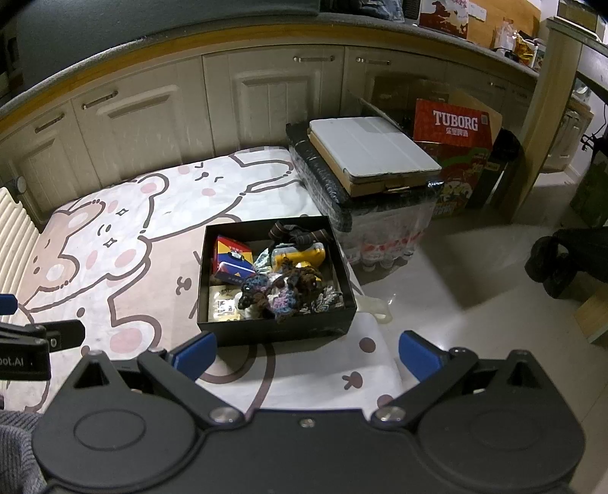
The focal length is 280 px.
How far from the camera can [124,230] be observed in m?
0.507

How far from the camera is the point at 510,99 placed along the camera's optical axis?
2.521 ft

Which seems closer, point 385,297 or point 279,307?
point 279,307

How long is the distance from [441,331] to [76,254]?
2.735 feet

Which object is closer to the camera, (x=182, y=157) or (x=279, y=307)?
(x=279, y=307)

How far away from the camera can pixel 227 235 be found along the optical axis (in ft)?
1.442

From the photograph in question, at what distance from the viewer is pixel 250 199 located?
1.886 ft

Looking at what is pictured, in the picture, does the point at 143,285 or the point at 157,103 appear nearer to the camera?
the point at 143,285

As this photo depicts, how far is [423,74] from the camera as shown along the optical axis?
655mm

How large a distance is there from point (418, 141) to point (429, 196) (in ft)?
0.576

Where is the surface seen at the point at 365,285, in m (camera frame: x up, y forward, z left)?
(-0.053, 0.646, -0.127)

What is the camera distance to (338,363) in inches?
14.29

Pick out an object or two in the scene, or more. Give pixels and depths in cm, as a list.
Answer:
- box (273, 326): 34.1 cm
- Tuborg case (454, 125): 58.6 cm

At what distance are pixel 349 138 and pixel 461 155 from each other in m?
0.345

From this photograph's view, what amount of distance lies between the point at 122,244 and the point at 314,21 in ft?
2.112

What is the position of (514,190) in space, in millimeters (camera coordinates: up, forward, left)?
(253, 780, -719)

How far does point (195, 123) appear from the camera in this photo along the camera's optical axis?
61.1 centimetres

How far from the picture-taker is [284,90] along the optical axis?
61.7 centimetres
